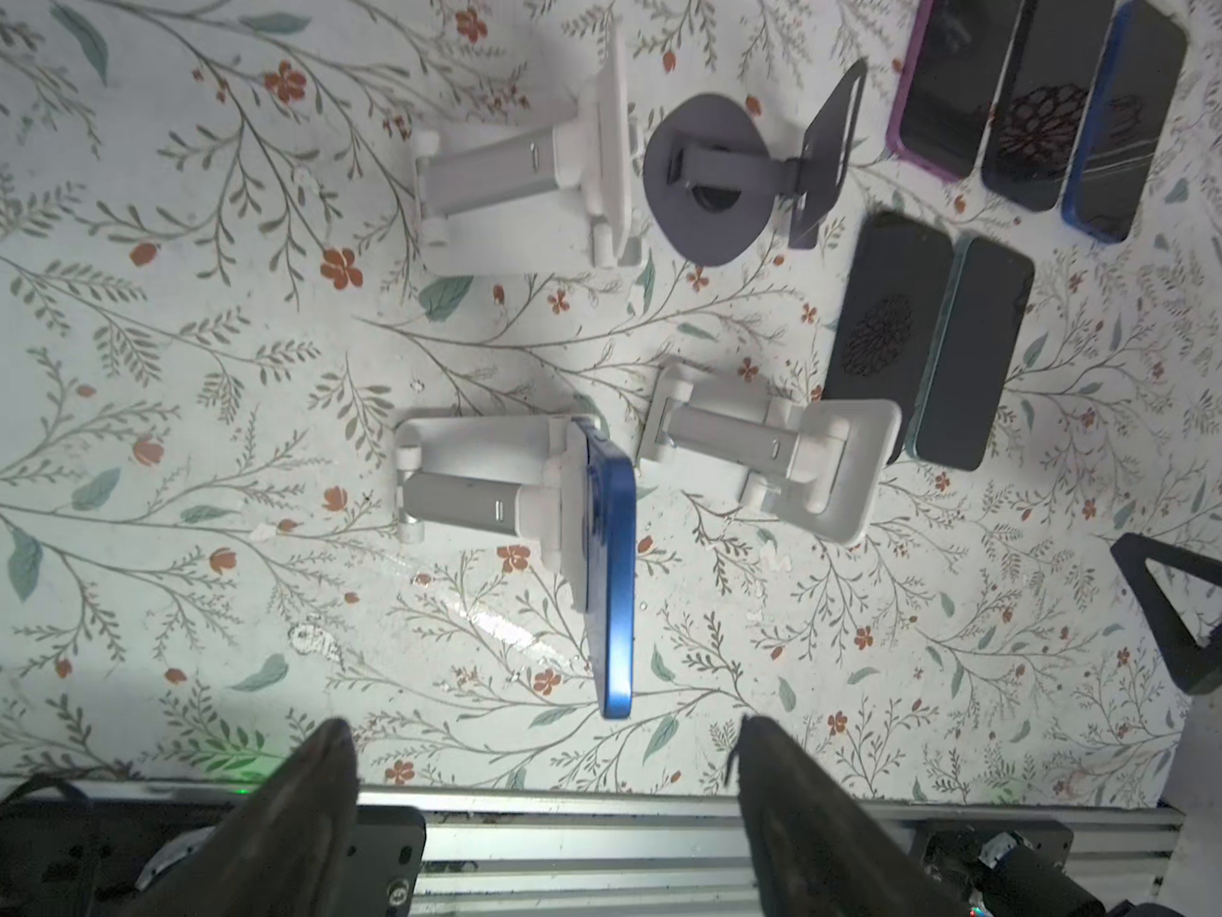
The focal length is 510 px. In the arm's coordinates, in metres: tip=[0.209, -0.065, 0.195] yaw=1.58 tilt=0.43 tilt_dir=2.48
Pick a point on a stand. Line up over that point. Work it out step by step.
Stand: pixel (475, 483)
Where the gripper would land: (448, 510)
Offset right in the image ≈ 0.006 m
Offset up in the image ≈ 0.023 m
Image right, in the arm's axes = (cos(yaw), sin(yaw)) = (cos(1.58), sin(1.58)) = (-0.009, 1.000)
Image up, in the arm's axes = (-sin(yaw), cos(yaw)) = (-1.000, -0.009)
Move = offset right × image right + offset up × image up = 0.006 × (-0.009, 1.000) + 0.023 × (-1.000, -0.009) = (-0.023, 0.006) m
Target = tip + move = (0.209, -0.065) + (-0.023, 0.006) = (0.186, -0.059) m
Length of the move = √((-0.023)² + 0.006²) = 0.024 m
Lined up to begin with (within 0.02 m)? 0.024 ≥ 0.02, so no
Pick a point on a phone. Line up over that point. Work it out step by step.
Phone: pixel (612, 555)
Where the gripper would land: (448, 510)
Offset right in the image ≈ 0.027 m
Offset up in the image ≈ 0.022 m (as if seen from straight overhead; perspective puts the point's pixel below the landing spot)
Image right, in the arm's axes = (cos(yaw), sin(yaw)) = (cos(1.58), sin(1.58)) = (-0.009, 1.000)
Image up, in the arm's axes = (-sin(yaw), cos(yaw)) = (-1.000, -0.009)
Move = offset right × image right + offset up × image up = 0.027 × (-0.009, 1.000) + 0.022 × (-1.000, -0.009) = (-0.022, 0.027) m
Target = tip + move = (0.209, -0.065) + (-0.022, 0.027) = (0.187, -0.038) m
Length of the move = √((-0.022)² + 0.027²) = 0.035 m
Lined up to begin with (within 0.02 m)? 0.035 ≥ 0.02, so no
